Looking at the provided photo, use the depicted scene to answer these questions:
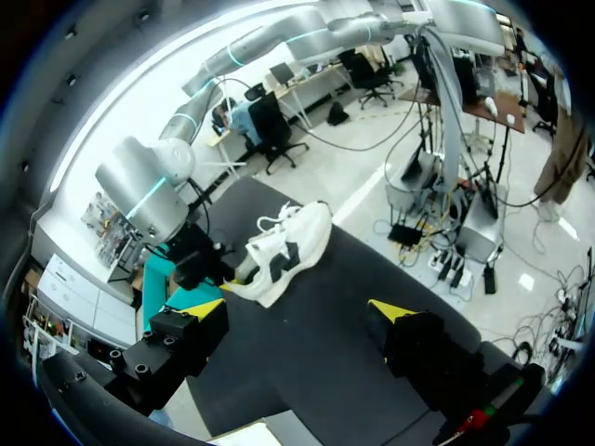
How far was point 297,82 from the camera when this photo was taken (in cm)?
258.5

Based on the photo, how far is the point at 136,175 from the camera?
208 millimetres

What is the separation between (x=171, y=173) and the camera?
28.7 cm

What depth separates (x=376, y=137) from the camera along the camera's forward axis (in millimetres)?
2003

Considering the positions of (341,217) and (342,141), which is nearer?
(341,217)

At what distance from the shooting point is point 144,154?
224 mm

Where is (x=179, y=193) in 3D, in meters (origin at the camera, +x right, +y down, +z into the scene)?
(-1.979, -0.574, 2.831)

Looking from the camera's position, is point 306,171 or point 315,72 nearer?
point 306,171

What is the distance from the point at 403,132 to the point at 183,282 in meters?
2.411

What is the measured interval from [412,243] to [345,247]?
0.760 meters

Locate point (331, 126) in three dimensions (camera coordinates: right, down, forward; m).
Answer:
(0.500, -1.521, 2.648)

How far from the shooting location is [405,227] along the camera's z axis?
1089mm

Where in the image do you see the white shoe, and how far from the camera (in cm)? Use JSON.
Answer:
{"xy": [284, 252], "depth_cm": 41.3}

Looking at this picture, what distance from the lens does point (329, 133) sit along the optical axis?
2.546 metres

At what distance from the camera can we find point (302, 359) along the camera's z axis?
1.182ft

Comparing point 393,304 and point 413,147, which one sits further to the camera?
point 413,147

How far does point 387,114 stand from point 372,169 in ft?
4.174

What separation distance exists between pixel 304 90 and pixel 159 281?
3.954 metres
